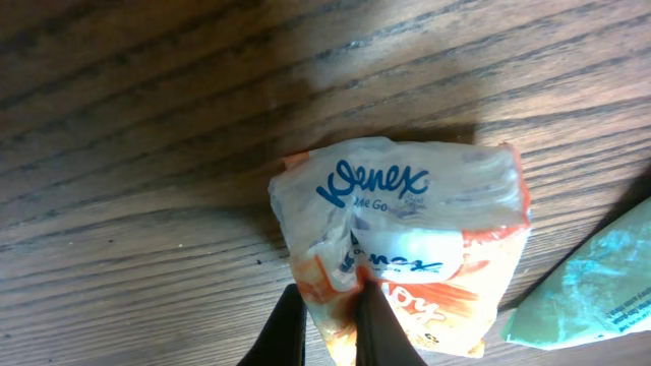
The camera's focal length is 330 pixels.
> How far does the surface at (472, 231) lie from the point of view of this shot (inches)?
2.9 in
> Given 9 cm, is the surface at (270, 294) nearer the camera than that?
no
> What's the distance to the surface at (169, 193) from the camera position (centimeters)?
7.7 cm
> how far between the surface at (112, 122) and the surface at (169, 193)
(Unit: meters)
0.020 m
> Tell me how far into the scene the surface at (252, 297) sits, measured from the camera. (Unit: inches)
4.5 in
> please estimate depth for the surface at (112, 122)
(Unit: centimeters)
6.3 cm
